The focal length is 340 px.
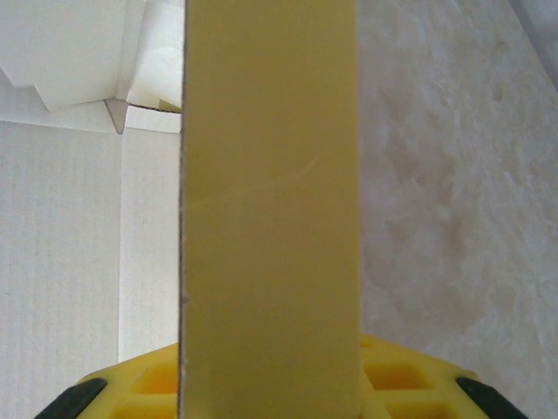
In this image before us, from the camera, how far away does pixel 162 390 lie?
0.069m

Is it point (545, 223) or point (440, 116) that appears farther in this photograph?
point (545, 223)

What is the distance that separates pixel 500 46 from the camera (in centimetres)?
30.3

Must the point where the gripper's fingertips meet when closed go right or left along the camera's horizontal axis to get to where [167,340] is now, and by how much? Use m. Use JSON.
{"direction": "left", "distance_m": 0.054}

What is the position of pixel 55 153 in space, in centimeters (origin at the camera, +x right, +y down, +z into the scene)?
(-9.6, -2.6, 14.6)

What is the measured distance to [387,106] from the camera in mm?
236

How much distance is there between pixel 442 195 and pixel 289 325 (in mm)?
247

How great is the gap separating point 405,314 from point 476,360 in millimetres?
91

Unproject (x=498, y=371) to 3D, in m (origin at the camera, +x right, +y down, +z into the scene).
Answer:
(0.183, 0.132, 0.284)

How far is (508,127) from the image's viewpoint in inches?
11.98

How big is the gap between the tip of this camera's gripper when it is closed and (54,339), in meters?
0.109

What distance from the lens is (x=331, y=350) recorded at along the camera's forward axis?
0.155 ft

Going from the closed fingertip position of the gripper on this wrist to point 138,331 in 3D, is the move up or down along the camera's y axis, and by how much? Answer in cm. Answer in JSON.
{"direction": "down", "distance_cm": 1.9}

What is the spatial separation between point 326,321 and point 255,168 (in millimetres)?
23

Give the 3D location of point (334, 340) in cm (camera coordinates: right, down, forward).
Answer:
(0.8, 1.8, 4.7)

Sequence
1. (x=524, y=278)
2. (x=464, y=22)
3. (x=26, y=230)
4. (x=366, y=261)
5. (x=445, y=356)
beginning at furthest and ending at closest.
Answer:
(x=524, y=278) > (x=464, y=22) > (x=445, y=356) > (x=366, y=261) > (x=26, y=230)

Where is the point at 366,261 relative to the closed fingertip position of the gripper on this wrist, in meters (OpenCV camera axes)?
(0.056, -0.004, 0.129)

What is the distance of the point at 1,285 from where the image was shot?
0.135 m

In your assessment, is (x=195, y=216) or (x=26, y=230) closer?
(x=195, y=216)

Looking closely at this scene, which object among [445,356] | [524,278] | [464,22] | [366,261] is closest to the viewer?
[366,261]

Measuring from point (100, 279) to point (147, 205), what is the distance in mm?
39

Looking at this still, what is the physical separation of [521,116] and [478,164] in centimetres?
8.5

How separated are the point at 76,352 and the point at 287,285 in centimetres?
14.3

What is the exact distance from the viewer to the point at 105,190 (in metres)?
0.154

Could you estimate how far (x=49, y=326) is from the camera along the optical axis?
142 mm

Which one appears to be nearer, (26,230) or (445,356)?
(26,230)

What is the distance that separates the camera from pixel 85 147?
5.95 inches
